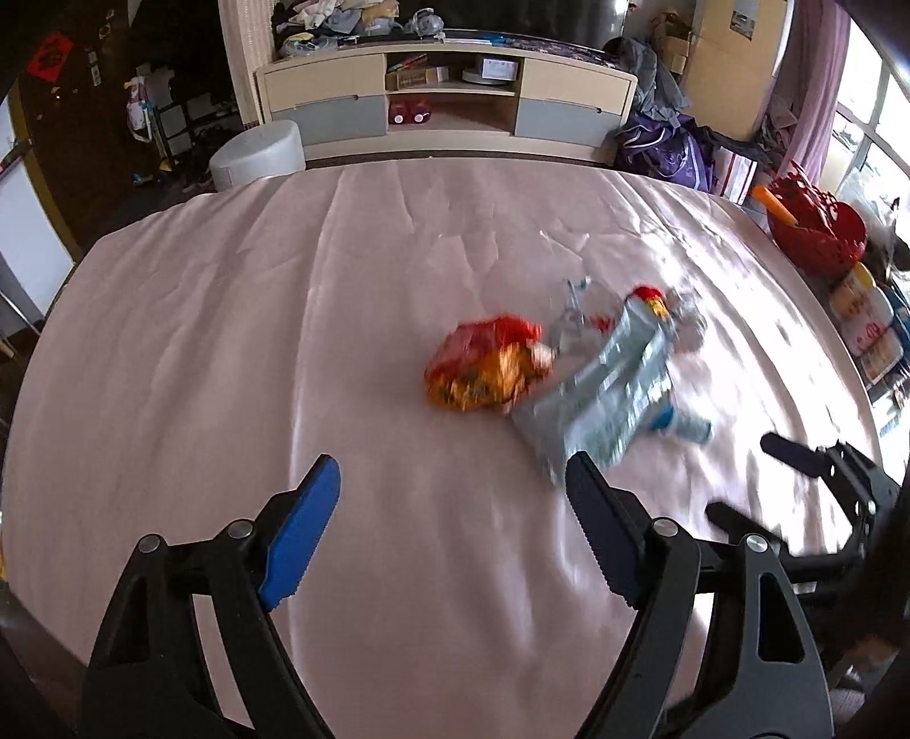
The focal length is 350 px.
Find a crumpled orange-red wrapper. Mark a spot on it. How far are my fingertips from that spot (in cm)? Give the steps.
Where the fingertips would meet: pixel (455, 457), depth ≈ 13.1 cm
Crumpled orange-red wrapper: pixel (483, 369), depth ≈ 16.9 cm
Forward = object depth − fingertip depth = 16.9 − 13.1 = 3.8 cm
Right of the fingertips ≈ 1.3 cm
Down from the fingertips ≈ -3.3 cm
Distance = √(forward² + right² + down²) = √(3.8² + 1.3² + (-3.3)²) = 5.2 cm
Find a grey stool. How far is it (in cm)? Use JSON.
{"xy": [256, 153], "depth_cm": 74.9}
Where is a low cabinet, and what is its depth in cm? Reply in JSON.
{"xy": [443, 97], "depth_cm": 121.4}
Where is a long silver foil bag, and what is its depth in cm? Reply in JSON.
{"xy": [608, 391], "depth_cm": 17.1}
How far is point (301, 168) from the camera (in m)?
0.990
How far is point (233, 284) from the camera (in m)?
0.236
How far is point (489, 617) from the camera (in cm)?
13.2
